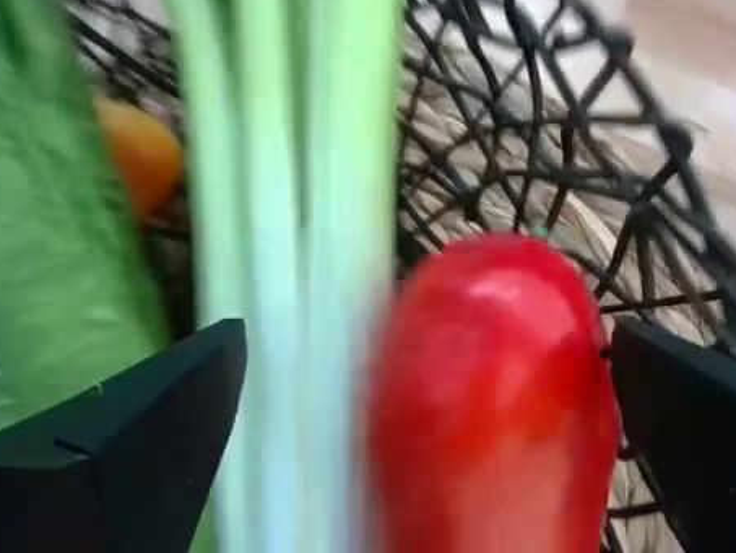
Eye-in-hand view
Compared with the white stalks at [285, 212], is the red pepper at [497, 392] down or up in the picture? down
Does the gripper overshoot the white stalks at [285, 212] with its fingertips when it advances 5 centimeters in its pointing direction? yes
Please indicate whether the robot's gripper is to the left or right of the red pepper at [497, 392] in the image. left
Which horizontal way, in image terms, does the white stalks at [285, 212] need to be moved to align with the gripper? right
